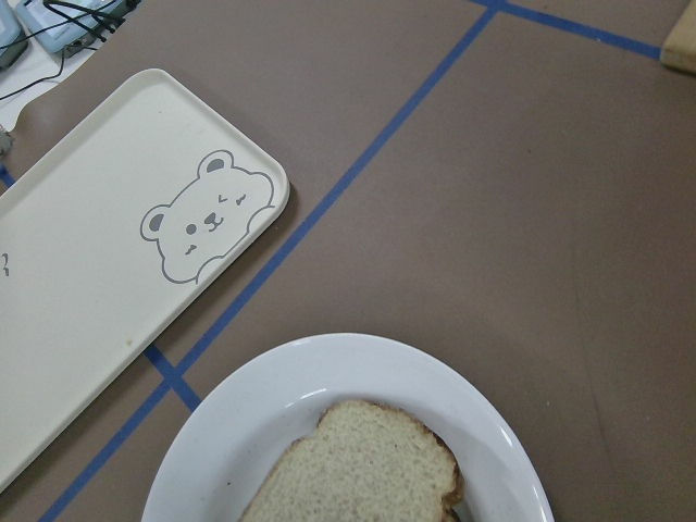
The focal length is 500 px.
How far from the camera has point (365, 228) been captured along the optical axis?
1.204 ft

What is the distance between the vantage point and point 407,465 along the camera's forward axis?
25.8cm

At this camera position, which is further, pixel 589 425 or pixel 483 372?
pixel 483 372

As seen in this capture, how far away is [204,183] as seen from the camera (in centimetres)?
43.6

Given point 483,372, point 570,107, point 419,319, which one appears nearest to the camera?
point 483,372

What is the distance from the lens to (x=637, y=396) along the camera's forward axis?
0.880ft

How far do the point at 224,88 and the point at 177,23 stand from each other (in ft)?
0.46

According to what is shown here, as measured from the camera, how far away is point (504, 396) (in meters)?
0.29

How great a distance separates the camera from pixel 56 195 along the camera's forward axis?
493 millimetres

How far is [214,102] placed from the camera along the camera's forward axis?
1.577 feet

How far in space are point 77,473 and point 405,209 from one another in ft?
0.98

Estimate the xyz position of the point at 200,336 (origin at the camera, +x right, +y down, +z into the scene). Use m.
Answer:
(-0.109, 0.057, 0.372)

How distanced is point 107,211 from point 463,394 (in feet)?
1.19

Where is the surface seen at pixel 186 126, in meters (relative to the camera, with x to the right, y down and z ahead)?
(-0.153, -0.126, 0.475)

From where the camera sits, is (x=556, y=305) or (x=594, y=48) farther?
(x=594, y=48)

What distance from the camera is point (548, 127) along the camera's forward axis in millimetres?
356

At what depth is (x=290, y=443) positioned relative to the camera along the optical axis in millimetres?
303

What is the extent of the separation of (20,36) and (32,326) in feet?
2.19

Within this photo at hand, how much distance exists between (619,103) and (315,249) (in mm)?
236

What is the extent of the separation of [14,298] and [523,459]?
0.44 m

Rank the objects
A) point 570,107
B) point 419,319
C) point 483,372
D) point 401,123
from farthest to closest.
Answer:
point 401,123 > point 570,107 > point 419,319 > point 483,372

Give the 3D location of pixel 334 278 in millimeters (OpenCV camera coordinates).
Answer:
(-10, 14, 358)

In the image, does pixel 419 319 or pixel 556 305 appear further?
pixel 419 319
